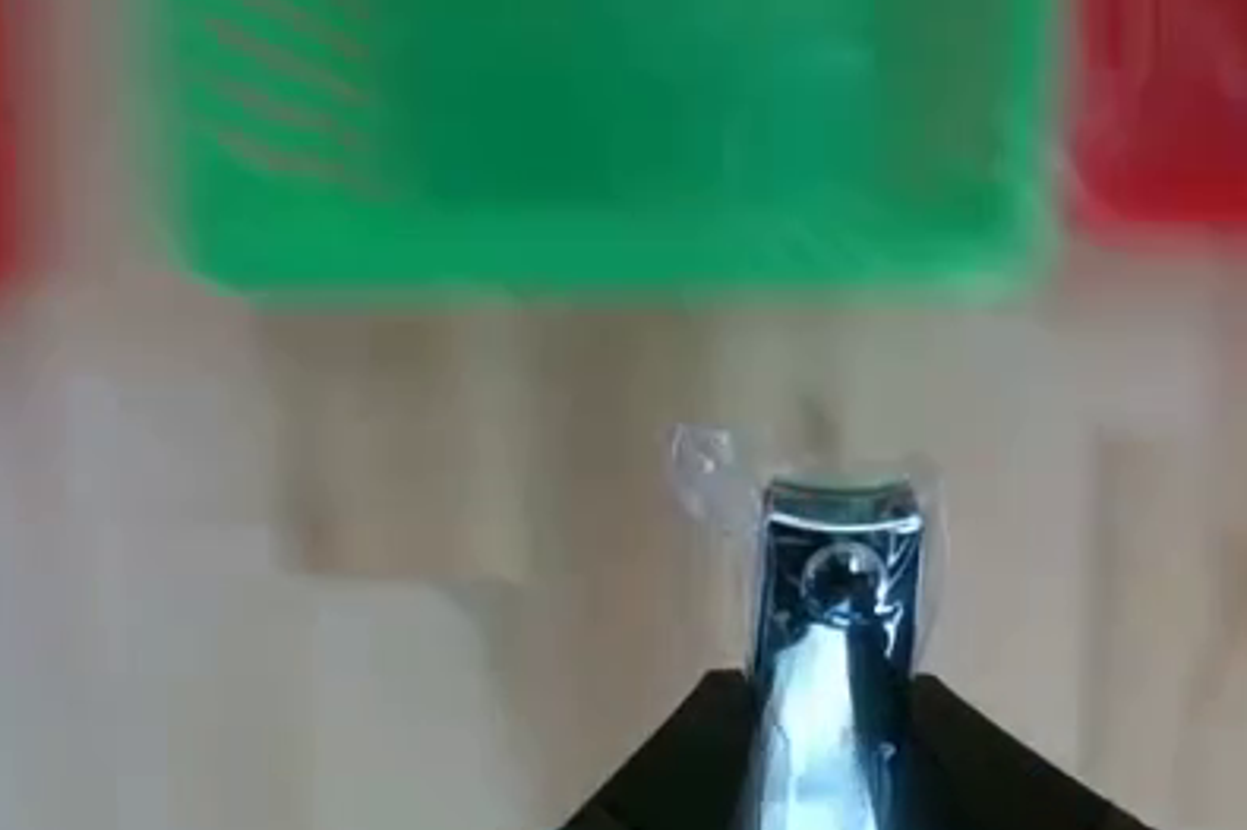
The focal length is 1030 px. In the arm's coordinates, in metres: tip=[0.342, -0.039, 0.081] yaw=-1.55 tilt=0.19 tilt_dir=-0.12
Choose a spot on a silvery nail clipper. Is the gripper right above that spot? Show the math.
Silvery nail clipper: pixel (825, 762)
Spot straight below the gripper: (821, 714)
Error right in the picture ≈ -0.001 m
Error up in the picture ≈ 0.000 m
Picture right, in the arm's axes = (cos(yaw), sin(yaw)) = (cos(-1.55), sin(-1.55)) = (0.021, -1.000)
Picture up, in the arm's axes = (-sin(yaw), cos(yaw)) = (1.000, 0.021)
Move = error right × picture right + error up × picture up = -0.001 × (0.021, -1.000) + 0.000 × (1.000, 0.021) = (0.000, 0.001) m
Goal = tip + move = (0.342, -0.039) + (0.000, 0.001) = (0.342, -0.038) m
Length of the move = √(0.000² + 0.001²) = 0.001 m
Lined up (within 0.02 m)? 0.001 < 0.02, so yes
